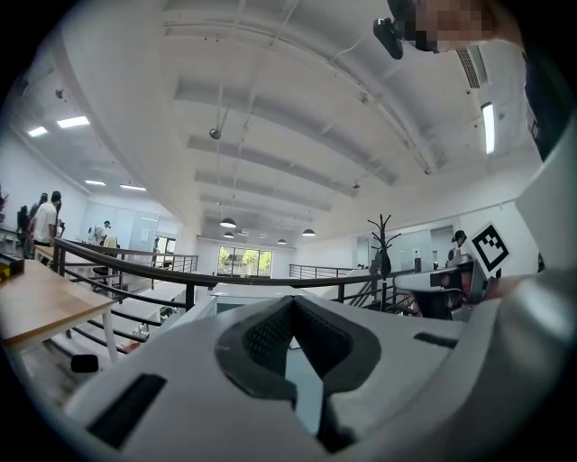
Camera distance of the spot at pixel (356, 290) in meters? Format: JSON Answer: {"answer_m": 3.48}
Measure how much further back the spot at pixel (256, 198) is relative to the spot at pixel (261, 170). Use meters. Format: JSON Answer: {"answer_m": 1.20}
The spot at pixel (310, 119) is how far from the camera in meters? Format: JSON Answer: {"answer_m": 2.23}
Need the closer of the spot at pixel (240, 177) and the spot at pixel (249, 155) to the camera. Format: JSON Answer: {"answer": "spot at pixel (249, 155)"}
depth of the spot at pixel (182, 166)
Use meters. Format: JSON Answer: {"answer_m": 2.91}
